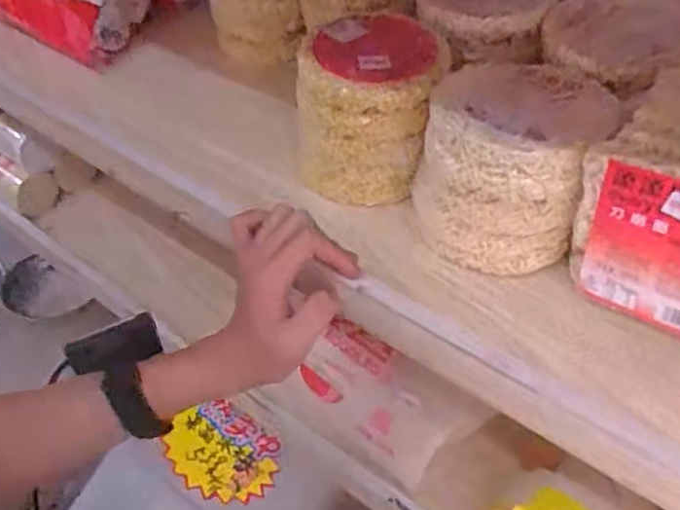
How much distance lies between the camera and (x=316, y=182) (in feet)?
1.759

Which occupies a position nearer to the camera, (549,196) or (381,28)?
(549,196)

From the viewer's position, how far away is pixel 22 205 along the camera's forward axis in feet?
2.976

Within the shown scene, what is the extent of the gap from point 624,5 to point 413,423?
383 mm

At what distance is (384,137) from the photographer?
492 mm

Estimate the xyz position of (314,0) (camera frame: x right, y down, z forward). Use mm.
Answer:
(-23, -229, 609)

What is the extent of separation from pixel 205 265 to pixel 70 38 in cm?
32.2

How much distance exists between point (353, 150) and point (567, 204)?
0.155 m

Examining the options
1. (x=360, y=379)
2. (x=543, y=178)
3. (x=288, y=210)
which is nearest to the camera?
(x=543, y=178)

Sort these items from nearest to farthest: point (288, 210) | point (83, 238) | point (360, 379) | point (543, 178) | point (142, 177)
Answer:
point (543, 178) → point (288, 210) → point (142, 177) → point (360, 379) → point (83, 238)

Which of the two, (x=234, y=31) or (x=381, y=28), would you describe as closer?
(x=381, y=28)

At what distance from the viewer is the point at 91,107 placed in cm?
64.6

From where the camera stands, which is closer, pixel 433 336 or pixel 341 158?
pixel 433 336

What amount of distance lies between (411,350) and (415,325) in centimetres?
2.2

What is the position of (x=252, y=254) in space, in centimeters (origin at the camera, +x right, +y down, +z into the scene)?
(-6.2, 0.0, 47.7)

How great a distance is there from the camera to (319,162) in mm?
525

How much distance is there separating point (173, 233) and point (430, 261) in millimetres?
476

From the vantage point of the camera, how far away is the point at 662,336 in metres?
0.450

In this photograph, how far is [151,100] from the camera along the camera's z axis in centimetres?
64.5

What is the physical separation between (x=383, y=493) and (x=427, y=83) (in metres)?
0.385

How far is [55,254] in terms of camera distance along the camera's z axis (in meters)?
0.854

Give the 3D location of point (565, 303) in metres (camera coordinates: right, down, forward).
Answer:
(0.154, 0.033, 0.469)

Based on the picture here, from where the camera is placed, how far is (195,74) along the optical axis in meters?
0.653
